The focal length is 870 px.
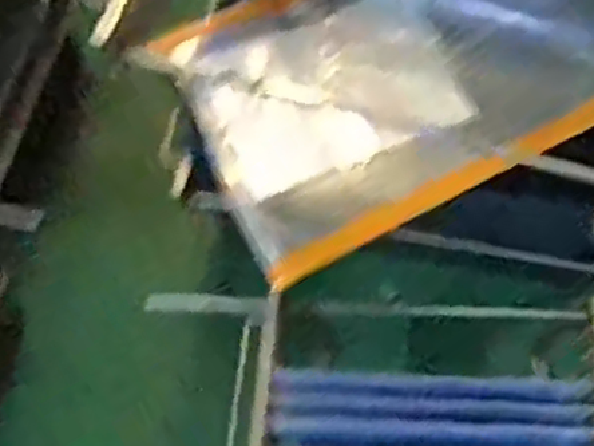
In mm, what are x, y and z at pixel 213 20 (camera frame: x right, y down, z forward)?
(-102, -250, 1083)

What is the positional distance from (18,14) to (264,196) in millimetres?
434

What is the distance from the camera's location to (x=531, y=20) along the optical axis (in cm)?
104.3

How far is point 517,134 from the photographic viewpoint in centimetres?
109.4

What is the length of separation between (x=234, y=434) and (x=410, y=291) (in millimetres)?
293

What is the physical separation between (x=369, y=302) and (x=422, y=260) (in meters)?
0.091

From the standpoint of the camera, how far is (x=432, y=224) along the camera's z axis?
1.166 meters

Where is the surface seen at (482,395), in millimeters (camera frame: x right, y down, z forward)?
(229, 212, 1065)

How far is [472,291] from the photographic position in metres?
1.181

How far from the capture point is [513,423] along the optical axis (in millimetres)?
1057

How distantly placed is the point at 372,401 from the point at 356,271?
17.5cm

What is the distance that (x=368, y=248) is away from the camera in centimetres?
116.3

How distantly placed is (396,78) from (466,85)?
9.0 centimetres

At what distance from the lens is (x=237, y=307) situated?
119.5cm

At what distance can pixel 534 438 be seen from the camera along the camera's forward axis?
3.430ft

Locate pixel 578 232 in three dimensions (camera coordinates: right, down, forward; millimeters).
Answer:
(382, 13, 1150)

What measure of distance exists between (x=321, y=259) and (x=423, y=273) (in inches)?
6.25

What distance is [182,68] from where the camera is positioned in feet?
3.537
